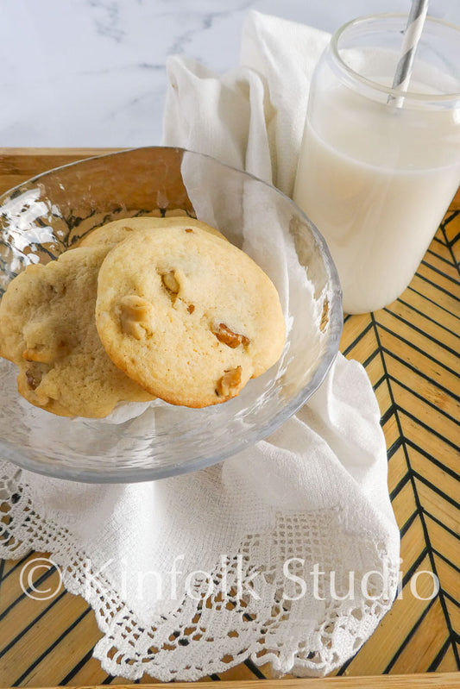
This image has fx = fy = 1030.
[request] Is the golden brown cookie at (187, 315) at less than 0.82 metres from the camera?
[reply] yes
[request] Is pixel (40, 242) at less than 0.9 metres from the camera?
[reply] yes
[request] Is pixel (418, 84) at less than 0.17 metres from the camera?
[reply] no
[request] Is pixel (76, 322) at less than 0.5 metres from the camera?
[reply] yes
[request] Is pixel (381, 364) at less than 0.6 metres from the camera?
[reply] yes
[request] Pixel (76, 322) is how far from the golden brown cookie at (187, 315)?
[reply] Estimated: 4.3 centimetres.
